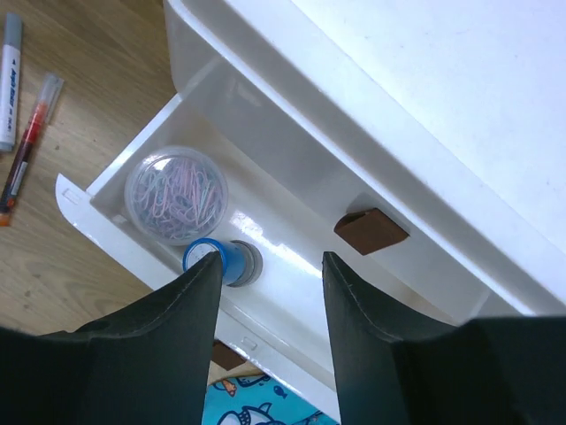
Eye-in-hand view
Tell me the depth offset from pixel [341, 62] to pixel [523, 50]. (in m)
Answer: 0.03 m
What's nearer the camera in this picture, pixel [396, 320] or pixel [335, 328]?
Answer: pixel [396, 320]
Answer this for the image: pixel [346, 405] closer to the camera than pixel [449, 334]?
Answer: nope
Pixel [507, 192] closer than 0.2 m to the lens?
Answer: yep
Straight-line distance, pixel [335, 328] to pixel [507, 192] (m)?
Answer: 0.09 m
